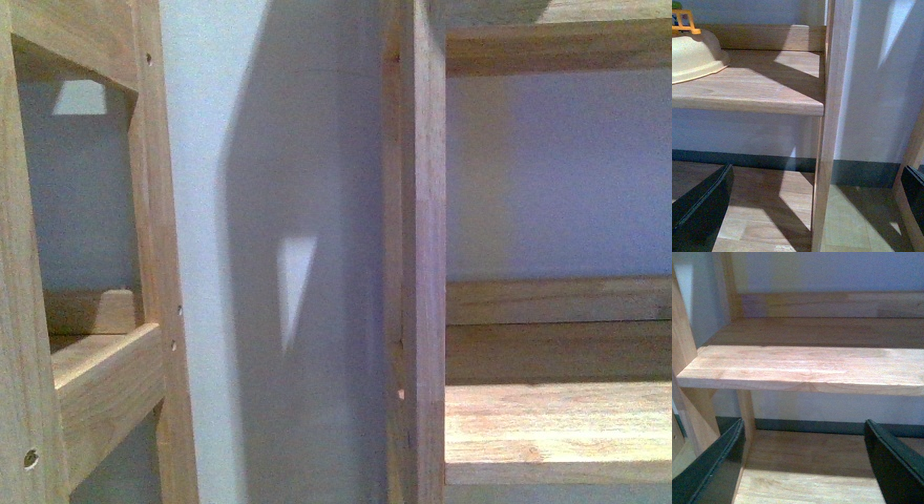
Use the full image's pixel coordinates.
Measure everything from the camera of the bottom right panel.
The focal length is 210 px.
Question: Out of the spot at pixel [872, 327] and the bare wooden shelf board at pixel [829, 370], which is closer in?
Answer: The bare wooden shelf board at pixel [829, 370].

Question: Work out how much farther the spot at pixel [703, 371] lies from the camera than the spot at pixel [901, 461] does. Report lengths in cm. Round it. Write numbers in words.
Answer: Twenty-two centimetres.

Question: Quick one: depth of the spot at pixel [910, 370]? Report lengths in cm. Round it. Write numbers in words.
Answer: Twenty-nine centimetres.

Question: How far back from the lens is the spot at pixel [781, 434]? Report lengths in cm. Round it. Write numbers in words.
Answer: Seventy-two centimetres.

Question: Pick the farther one: the spot at pixel [752, 449] or the spot at pixel [849, 322].
Answer: The spot at pixel [752, 449].

Question: If you measured straight from the spot at pixel [910, 370] to the bare wooden shelf board at pixel [829, 370] with a ruler, what would you get? Report lengths in cm. Round it. Write numbers in words.
Answer: Eleven centimetres.

